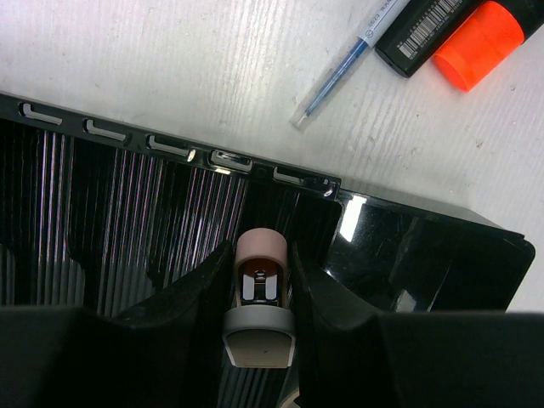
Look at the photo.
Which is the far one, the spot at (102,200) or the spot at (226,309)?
the spot at (102,200)

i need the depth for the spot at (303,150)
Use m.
roughly 0.186 m

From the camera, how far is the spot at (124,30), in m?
roughly 0.171 m

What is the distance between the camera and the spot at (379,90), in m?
roughly 0.175 m

